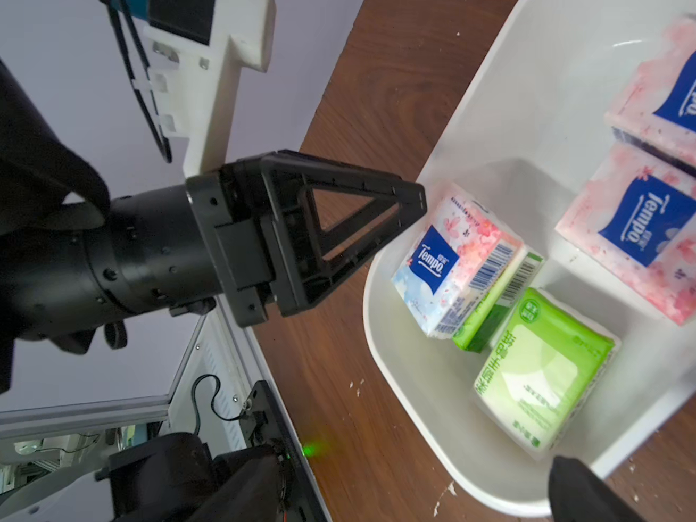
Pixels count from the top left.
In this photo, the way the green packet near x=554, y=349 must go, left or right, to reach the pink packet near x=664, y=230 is right.
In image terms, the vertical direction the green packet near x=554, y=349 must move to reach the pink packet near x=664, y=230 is up.
